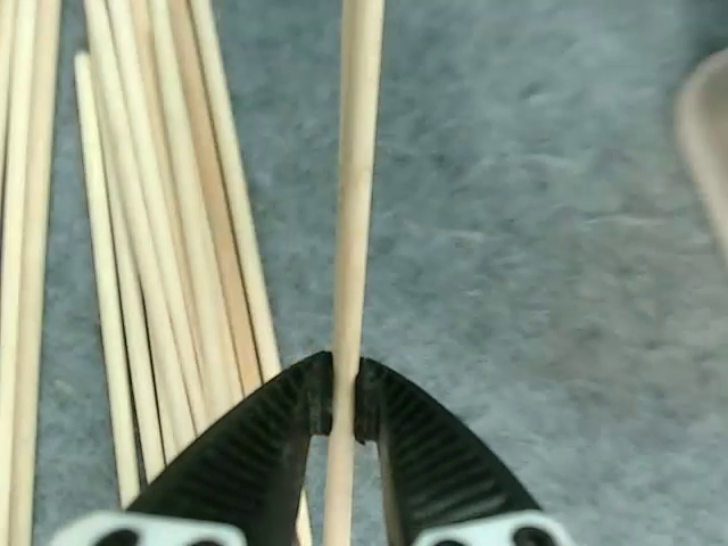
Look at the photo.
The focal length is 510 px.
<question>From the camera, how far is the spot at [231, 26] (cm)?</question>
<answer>15.0 cm</answer>
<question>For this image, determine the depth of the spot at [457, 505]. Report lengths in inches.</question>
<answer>3.2 in</answer>
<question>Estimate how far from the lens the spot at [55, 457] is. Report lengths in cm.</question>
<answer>15.7 cm</answer>
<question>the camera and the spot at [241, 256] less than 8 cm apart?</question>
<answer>No</answer>
